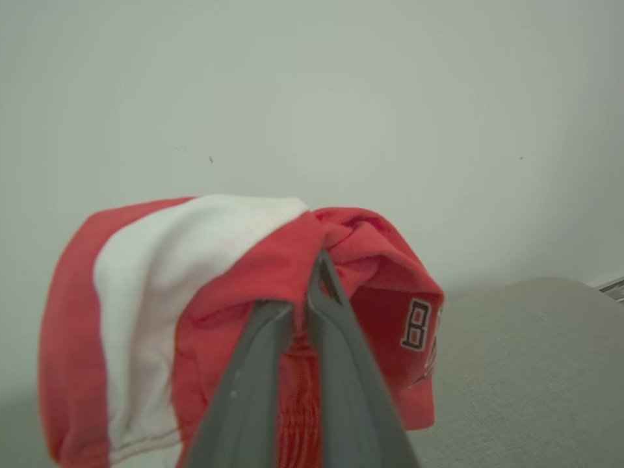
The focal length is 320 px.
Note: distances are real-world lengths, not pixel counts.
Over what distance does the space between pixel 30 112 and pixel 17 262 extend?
17.5 centimetres

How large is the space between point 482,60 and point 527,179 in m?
0.254

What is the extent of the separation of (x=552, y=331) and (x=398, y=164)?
1.104 ft

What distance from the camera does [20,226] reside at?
334mm

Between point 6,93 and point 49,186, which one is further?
point 49,186

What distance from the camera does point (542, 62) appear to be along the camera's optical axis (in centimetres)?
49.7

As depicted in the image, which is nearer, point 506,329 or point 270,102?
point 270,102

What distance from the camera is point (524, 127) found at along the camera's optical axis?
539mm

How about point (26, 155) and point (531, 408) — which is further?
point (531, 408)

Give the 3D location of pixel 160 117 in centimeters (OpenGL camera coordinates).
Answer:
(-16.9, 13.0, -34.6)

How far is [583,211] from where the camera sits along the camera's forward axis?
0.700m

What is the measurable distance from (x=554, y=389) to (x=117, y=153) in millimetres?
581

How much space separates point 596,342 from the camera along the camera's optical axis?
443 mm

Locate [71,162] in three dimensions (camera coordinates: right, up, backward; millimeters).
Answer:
(-263, 79, -330)

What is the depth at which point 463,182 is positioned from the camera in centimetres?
54.2

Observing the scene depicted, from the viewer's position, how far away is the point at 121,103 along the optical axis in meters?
0.327

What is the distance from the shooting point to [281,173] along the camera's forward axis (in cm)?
42.1
